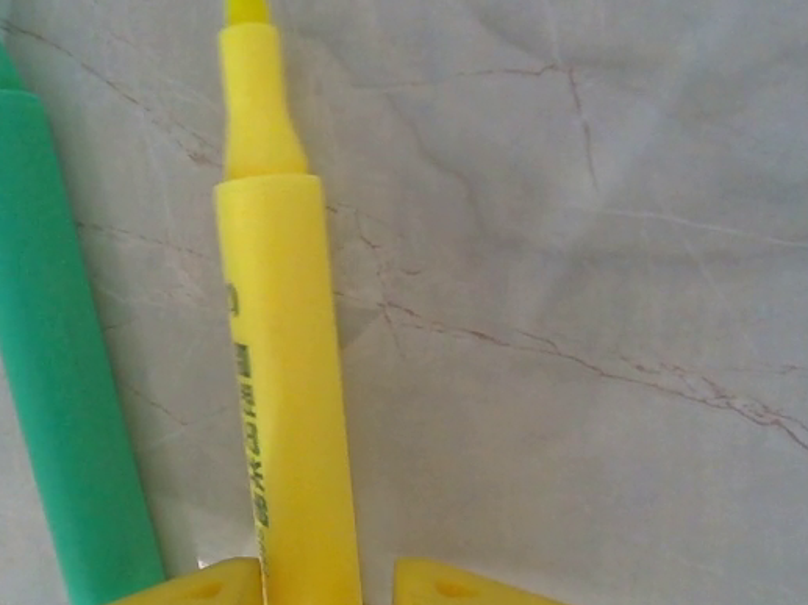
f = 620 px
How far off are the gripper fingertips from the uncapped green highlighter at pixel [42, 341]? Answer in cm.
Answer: around 5.7 cm
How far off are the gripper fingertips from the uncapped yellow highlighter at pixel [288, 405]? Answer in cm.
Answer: around 3.1 cm
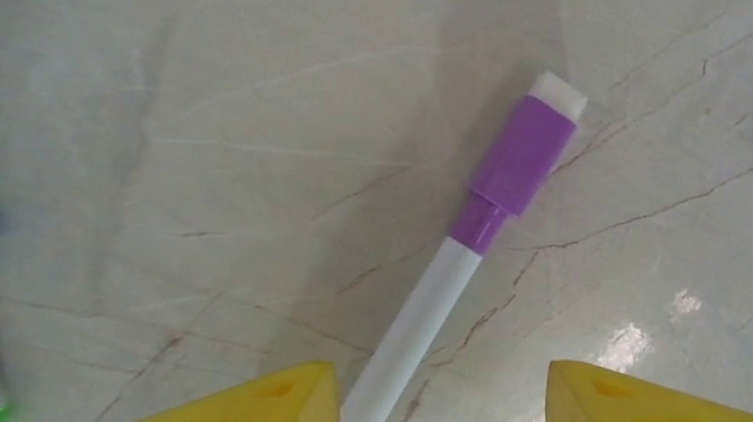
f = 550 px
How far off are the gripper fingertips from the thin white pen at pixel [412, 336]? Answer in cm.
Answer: around 2.9 cm
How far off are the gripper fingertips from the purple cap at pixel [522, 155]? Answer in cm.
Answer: around 5.1 cm
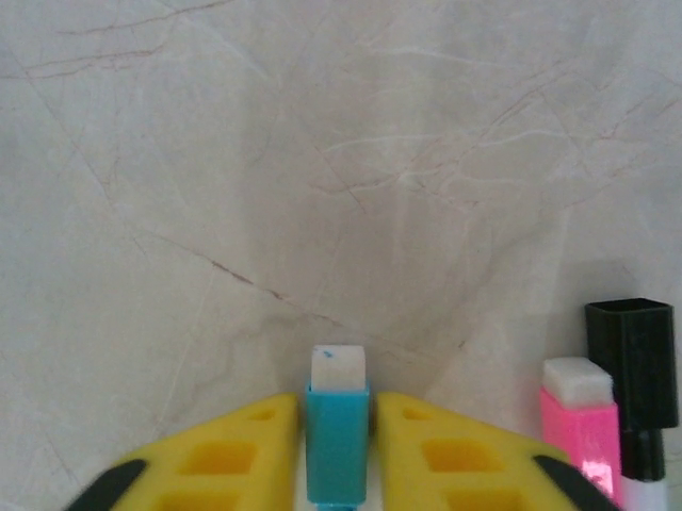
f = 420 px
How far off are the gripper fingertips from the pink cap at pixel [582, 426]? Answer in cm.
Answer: around 4.9 cm
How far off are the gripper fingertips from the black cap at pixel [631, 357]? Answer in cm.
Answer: around 6.0 cm
